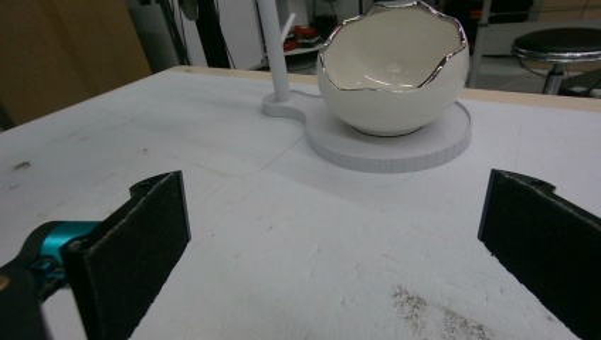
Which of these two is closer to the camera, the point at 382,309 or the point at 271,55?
the point at 382,309

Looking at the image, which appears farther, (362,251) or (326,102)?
(326,102)

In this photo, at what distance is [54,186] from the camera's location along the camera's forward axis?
325 mm

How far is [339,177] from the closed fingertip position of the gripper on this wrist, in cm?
16.1

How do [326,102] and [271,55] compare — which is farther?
[271,55]

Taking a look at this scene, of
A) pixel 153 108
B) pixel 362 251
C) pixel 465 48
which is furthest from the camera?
pixel 153 108

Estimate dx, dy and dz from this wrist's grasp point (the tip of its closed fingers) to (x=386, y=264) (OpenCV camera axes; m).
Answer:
(0.045, 0.052, 0.078)

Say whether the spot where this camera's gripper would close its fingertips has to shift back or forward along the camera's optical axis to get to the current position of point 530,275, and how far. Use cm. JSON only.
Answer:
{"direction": "back", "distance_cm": 4.2}

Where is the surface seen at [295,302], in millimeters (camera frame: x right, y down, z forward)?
(-3, 77, 177)

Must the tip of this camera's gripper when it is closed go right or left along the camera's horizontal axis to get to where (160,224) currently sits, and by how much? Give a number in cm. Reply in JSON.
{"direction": "left", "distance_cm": 4.5}

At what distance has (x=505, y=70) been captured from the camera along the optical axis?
6.899 ft

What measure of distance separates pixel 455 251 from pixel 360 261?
0.194ft

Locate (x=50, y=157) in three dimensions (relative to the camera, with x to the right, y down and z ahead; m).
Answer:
(-0.314, -0.015, 0.385)

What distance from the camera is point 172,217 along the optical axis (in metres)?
0.09

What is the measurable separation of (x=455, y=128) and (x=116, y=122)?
0.45 m

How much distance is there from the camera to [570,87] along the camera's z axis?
5.298ft

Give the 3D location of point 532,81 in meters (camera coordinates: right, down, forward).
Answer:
(1.436, -0.546, 1.890)

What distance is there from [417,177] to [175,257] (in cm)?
21.7

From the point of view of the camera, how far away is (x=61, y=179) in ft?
1.10

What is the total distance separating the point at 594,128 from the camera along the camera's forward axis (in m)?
0.28

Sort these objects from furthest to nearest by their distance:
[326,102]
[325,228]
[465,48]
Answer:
[326,102]
[465,48]
[325,228]

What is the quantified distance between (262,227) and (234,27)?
7.429 feet

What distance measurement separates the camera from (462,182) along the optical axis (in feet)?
0.80

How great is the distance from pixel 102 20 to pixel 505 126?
1600 millimetres

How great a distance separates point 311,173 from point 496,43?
231.4 centimetres

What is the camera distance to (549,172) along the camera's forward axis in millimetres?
240

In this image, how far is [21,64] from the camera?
46.62 inches
